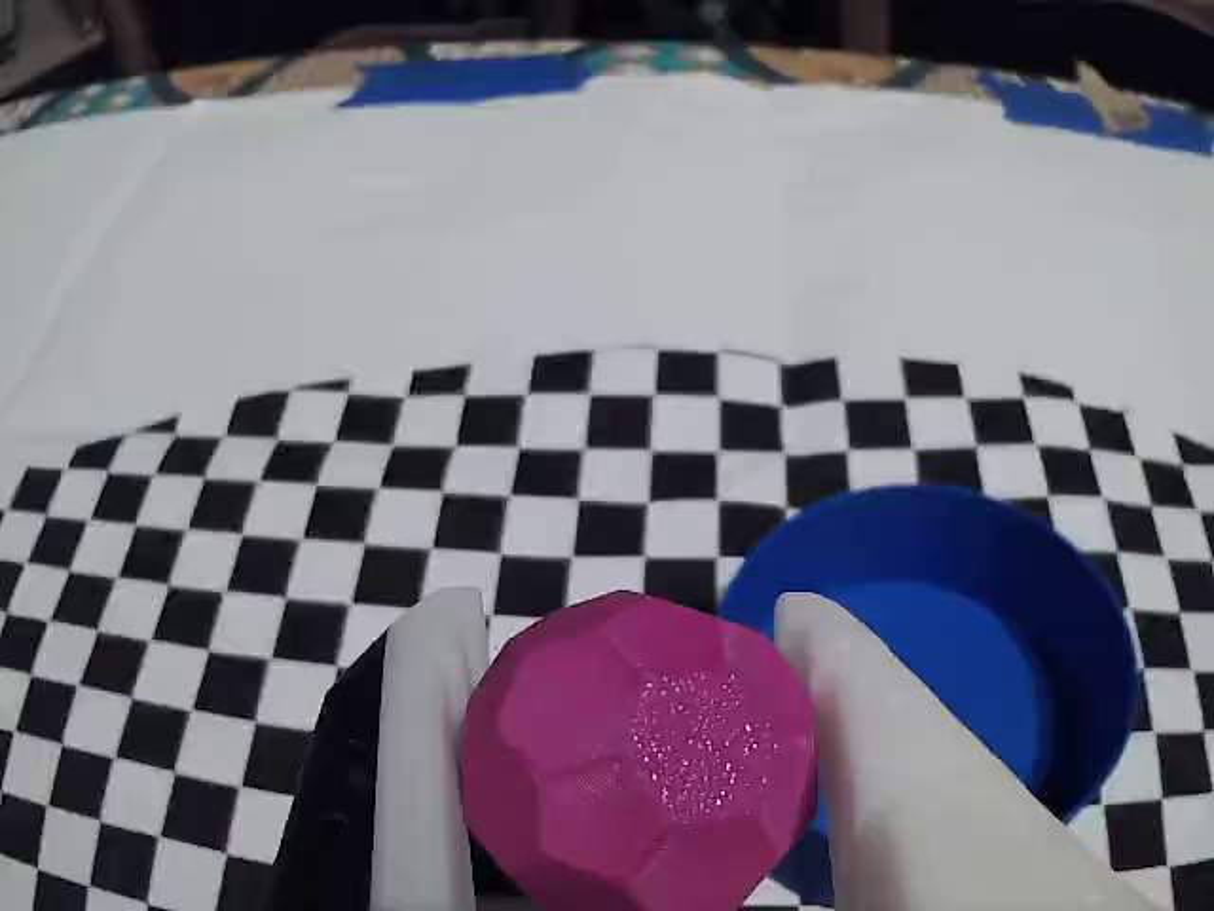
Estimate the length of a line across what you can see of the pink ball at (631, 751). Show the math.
True size ≈ 3.1 cm
Opposite edges: (461, 751), (814, 751)
Apparent size = 814 − 461 = 353 px
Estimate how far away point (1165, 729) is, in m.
0.247
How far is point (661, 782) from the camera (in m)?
0.082
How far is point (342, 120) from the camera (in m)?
0.442
